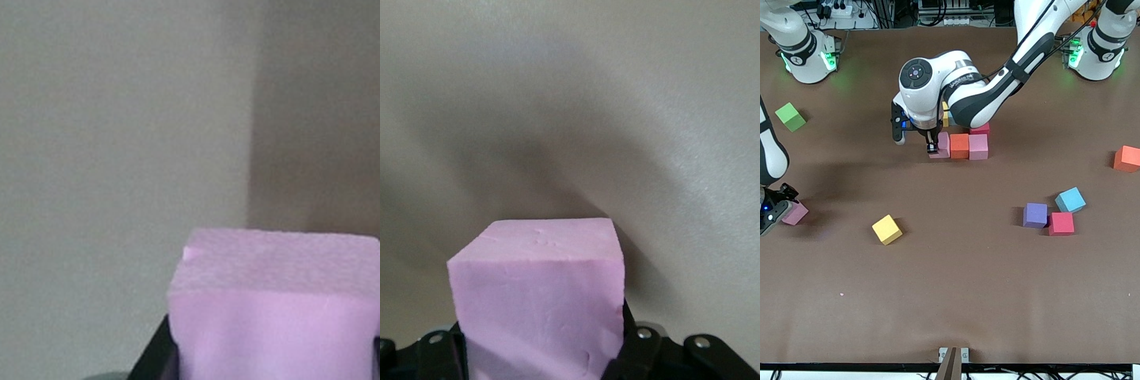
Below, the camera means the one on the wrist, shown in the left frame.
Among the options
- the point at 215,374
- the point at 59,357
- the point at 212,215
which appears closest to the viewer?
the point at 215,374

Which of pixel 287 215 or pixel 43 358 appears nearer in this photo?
pixel 287 215

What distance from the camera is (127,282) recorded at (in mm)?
279

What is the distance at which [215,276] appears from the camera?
153 mm

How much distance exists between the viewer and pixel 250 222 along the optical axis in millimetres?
263

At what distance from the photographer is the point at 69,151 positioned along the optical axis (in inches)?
10.50

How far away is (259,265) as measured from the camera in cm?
15.7

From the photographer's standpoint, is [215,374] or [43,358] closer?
[215,374]

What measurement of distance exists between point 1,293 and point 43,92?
0.298 ft

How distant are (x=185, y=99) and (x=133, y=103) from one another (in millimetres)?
22

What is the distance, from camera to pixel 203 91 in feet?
0.825

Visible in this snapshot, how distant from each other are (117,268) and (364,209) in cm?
11.1

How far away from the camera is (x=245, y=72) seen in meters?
0.247

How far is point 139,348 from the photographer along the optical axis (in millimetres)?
286

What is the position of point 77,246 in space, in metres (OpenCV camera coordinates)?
(-0.047, 0.024, 0.277)

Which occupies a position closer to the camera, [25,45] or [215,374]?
[215,374]

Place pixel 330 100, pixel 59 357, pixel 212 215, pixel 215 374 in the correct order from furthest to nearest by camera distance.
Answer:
pixel 59 357 > pixel 212 215 > pixel 330 100 > pixel 215 374

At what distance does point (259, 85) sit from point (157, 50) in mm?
43

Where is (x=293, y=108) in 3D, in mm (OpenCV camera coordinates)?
(43, -34, 248)

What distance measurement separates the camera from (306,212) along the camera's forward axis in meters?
0.259

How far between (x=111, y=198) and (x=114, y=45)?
0.064 m

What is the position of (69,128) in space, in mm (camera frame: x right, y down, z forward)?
(-49, -26, 264)

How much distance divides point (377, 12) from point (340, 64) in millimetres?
26
